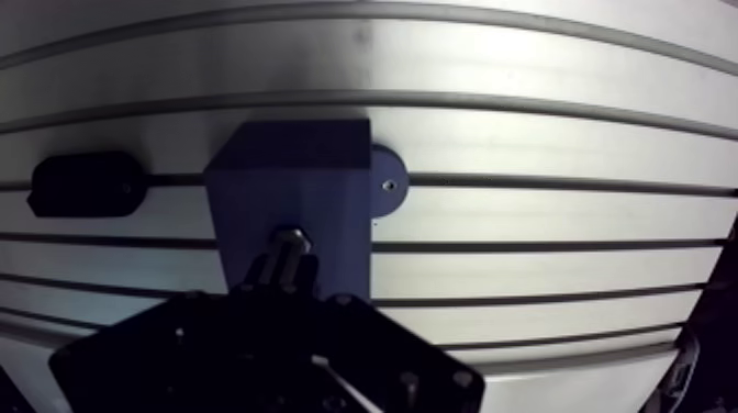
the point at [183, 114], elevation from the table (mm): 0
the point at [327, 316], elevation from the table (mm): 137
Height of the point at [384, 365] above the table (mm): 159
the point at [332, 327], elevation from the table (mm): 140
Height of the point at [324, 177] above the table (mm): 70
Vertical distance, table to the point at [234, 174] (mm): 70
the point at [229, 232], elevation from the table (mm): 71
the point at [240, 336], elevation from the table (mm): 154
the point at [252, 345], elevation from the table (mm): 157
